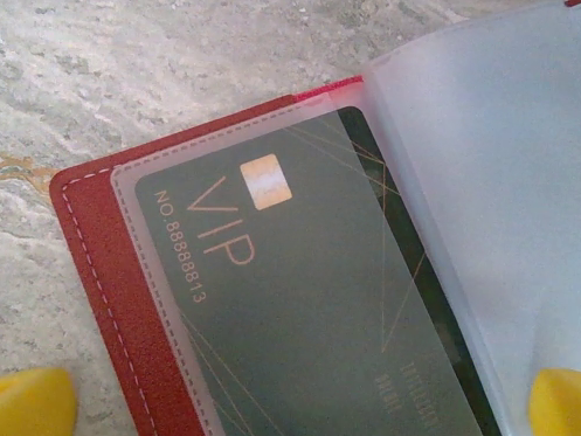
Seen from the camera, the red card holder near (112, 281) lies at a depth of 9.9 centimeters.
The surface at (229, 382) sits 9.5 centimeters from the camera.
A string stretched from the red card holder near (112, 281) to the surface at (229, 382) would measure 3.3 centimeters.
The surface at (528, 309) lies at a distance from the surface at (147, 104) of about 10.0 centimeters.
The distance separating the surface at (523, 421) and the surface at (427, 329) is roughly 2.8 centimeters.
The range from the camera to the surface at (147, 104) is 11.0 centimeters.
